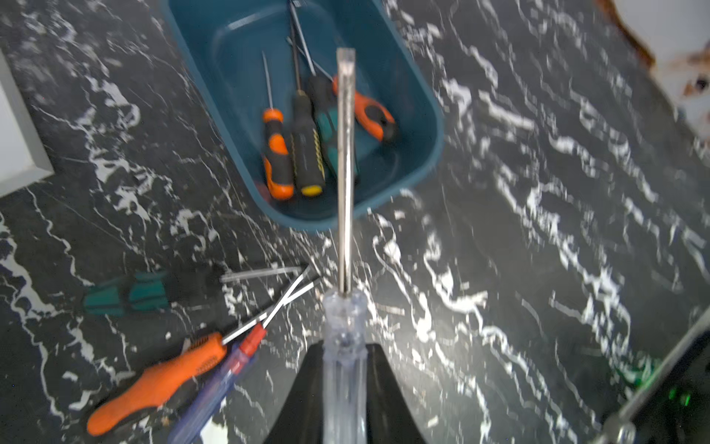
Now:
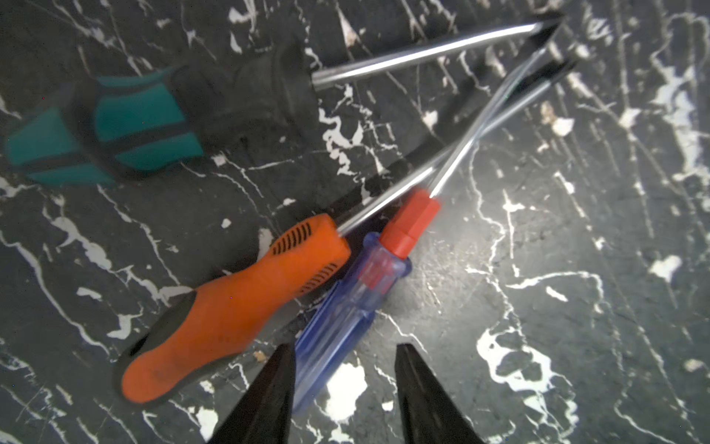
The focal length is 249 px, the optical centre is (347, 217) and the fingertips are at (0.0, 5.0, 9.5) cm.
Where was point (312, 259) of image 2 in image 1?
[206, 355]
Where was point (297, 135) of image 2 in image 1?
[213, 295]
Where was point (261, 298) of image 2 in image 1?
[176, 375]
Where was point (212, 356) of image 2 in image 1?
[142, 406]
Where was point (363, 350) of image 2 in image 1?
[228, 415]
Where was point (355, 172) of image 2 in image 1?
[236, 313]
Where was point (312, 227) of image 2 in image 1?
[210, 339]
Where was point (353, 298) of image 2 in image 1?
[222, 377]
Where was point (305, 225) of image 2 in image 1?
[207, 338]
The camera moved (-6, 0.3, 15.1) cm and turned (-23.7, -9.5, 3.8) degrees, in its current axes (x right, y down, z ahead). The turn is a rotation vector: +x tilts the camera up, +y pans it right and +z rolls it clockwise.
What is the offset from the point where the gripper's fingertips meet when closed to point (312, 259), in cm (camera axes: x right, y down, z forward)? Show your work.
Match in image 1: (206, 355)
Lens distortion: small, but non-square pixels can throw off triangulation
Depth by eye ≈ 8.5 cm
Right of the camera = (x - centre x) · depth / focal length = (312 - 347) · 8.5 / 249 = -1.2 cm
Down from the camera = (y - centre y) · depth / focal length = (259 - 217) · 8.5 / 249 = 1.4 cm
From the fingertips = (right, down, depth) - fingertips = (-1.2, 1.4, 8.5) - (0.0, 5.0, 9.5) = (-1.2, -3.6, -1.0) cm
Between the fingers? no
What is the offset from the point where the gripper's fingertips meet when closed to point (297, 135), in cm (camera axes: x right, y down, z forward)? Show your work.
Match in image 1: (213, 295)
Lens distortion: small, but non-square pixels can throw off triangulation
Depth by eye ≈ 9.5 cm
Right of the camera ≈ -1.9 cm
Down from the camera ≈ -2.9 cm
From the fingertips = (right, down, depth) - fingertips = (-1.9, -2.9, 9.5) - (0.0, 5.0, 9.5) = (-1.9, -7.9, 0.0) cm
Between the fingers? no
